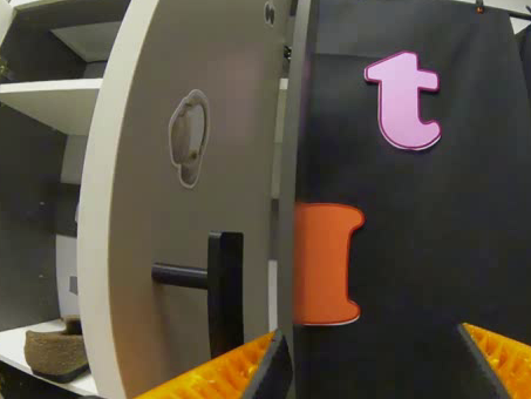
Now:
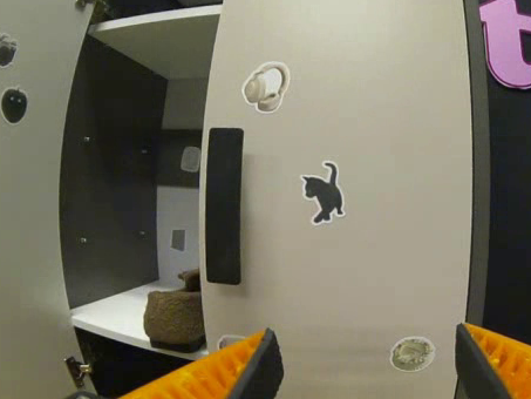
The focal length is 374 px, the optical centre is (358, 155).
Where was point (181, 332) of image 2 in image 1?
[51, 366]
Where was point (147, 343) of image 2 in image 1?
[31, 371]
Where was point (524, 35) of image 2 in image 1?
[422, 93]
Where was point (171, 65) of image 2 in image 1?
[70, 122]
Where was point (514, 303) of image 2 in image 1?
[401, 363]
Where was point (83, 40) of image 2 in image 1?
out of view
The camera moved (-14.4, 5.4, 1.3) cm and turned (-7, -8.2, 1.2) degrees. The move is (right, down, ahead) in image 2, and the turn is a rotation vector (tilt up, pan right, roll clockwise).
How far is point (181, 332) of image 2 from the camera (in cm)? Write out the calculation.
Same point in image 1: (51, 366)
Lens distortion: too large to triangulate
Estimated depth ≈ 33.9 cm
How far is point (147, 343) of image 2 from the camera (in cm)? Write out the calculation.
Same point in image 1: (31, 371)
Lens distortion: too large to triangulate
Estimated depth ≈ 35.0 cm
